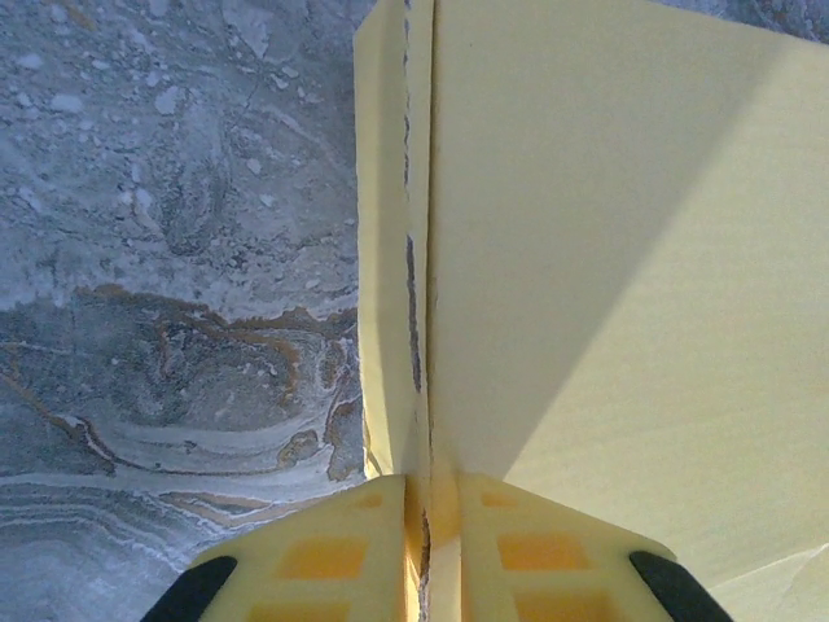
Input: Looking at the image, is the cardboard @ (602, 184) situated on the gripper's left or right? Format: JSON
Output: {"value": "right"}
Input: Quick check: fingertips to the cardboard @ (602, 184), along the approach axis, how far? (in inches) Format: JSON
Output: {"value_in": 2.1}
